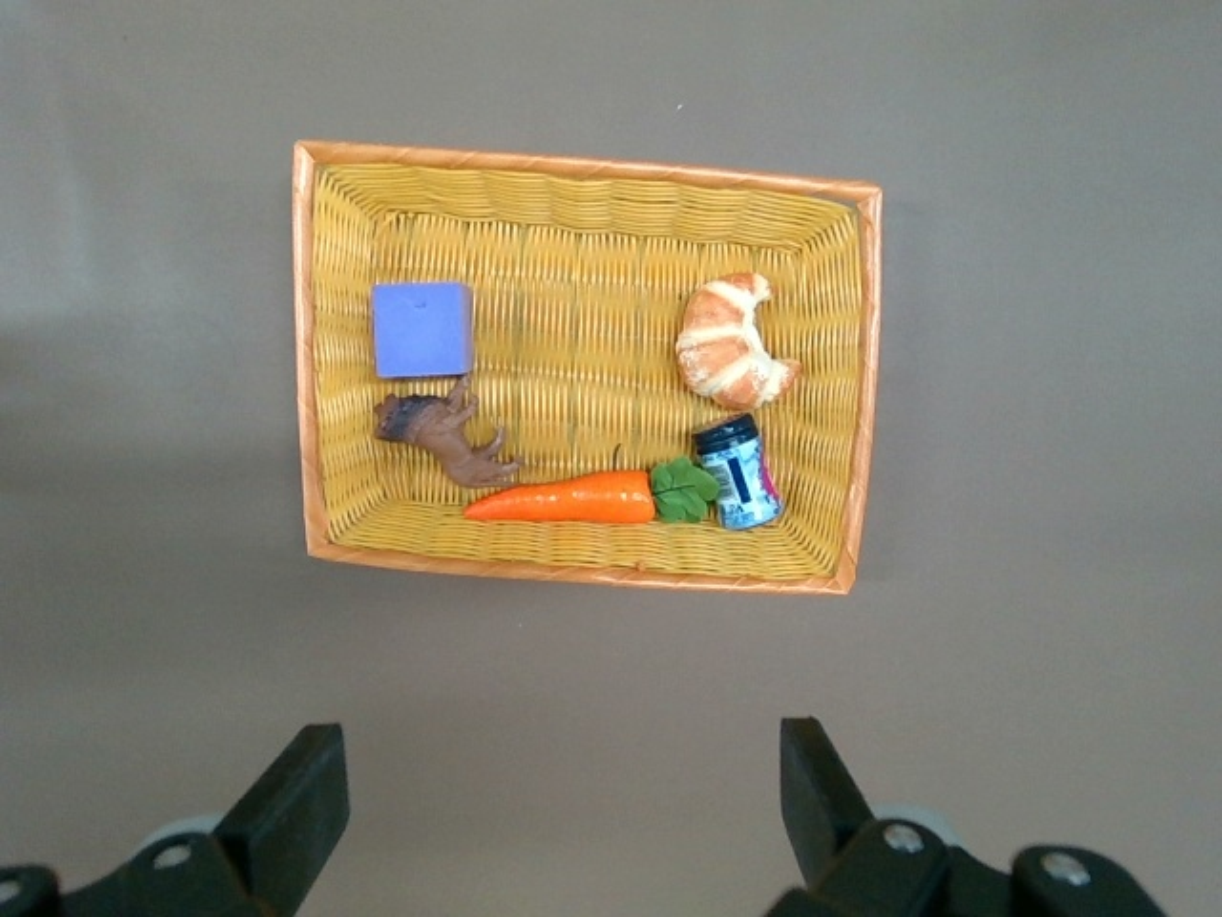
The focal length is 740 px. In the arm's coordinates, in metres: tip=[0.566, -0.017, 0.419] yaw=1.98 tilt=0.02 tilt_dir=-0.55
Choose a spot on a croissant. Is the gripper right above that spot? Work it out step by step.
Croissant: at (728, 367)
Going straight down, the gripper lands at: (605, 474)
Offset right in the image ≈ 0.087 m
Offset up in the image ≈ 0.078 m
Image right, in the arm's axes = (cos(yaw), sin(yaw)) = (cos(1.98), sin(1.98)) = (-0.398, 0.917)
Image up, in the arm's axes = (-sin(yaw), cos(yaw)) = (-0.917, -0.398)
Move = offset right × image right + offset up × image up = 0.087 × (-0.398, 0.917) + 0.078 × (-0.917, -0.398) = (-0.106, 0.049) m
New position = tip + move = (0.566, -0.017) + (-0.106, 0.049) = (0.460, 0.032) m
Distance to move = √((-0.106)² + 0.049²) = 0.117 m
Lined up (within 0.02 m)? 0.117 ≥ 0.02, so no
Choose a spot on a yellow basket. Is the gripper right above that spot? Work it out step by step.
Yellow basket: at (583, 256)
Going straight down, the gripper lands at: (605, 474)
Offset right in the image ≈ -0.015 m
Offset up in the image ≈ 0.160 m
Image right, in the arm's axes = (cos(yaw), sin(yaw)) = (cos(1.98), sin(1.98)) = (-0.398, 0.917)
Image up, in the arm's axes = (-sin(yaw), cos(yaw)) = (-0.917, -0.398)
Move = offset right × image right + offset up × image up = -0.015 × (-0.398, 0.917) + 0.160 × (-0.917, -0.398) = (-0.141, -0.077) m
New position = tip + move = (0.566, -0.017) + (-0.141, -0.077) = (0.425, -0.094) m
Distance to move = √((-0.141)² + (-0.077)²) = 0.161 m
Lined up (within 0.02 m)? 0.161 ≥ 0.02, so no
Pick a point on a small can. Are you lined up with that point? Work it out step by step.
Small can: at (728, 444)
Going straight down, the gripper lands at: (605, 474)
Offset right in the image ≈ 0.088 m
Offset up in the image ≈ 0.024 m
Image right, in the arm's axes = (cos(yaw), sin(yaw)) = (cos(1.98), sin(1.98)) = (-0.398, 0.917)
Image up, in the arm's axes = (-sin(yaw), cos(yaw)) = (-0.917, -0.398)
Move = offset right × image right + offset up × image up = 0.088 × (-0.398, 0.917) + 0.024 × (-0.917, -0.398) = (-0.057, 0.071) m
New position = tip + move = (0.566, -0.017) + (-0.057, 0.071) = (0.509, 0.054) m
Distance to move = √((-0.057)² + 0.071²) = 0.091 m
Lined up (within 0.02 m)? 0.091 ≥ 0.02, so no
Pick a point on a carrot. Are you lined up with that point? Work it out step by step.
Carrot: at (604, 495)
Going straight down, the gripper lands at: (605, 474)
Offset right in the image ≈ -0.001 m
Offset up in the image ≈ -0.015 m
Image right, in the arm's axes = (cos(yaw), sin(yaw)) = (cos(1.98), sin(1.98)) = (-0.398, 0.917)
Image up, in the arm's axes = (-sin(yaw), cos(yaw)) = (-0.917, -0.398)
Move = offset right × image right + offset up × image up = -0.001 × (-0.398, 0.917) + (-0.015) × (-0.917, -0.398) = (0.014, 0.005) m
New position = tip + move = (0.566, -0.017) + (0.014, 0.005) = (0.580, -0.012) m
Distance to move = √(0.014² + 0.005²) = 0.015 m
Lined up (within 0.02 m)? 0.015 < 0.02, so yes
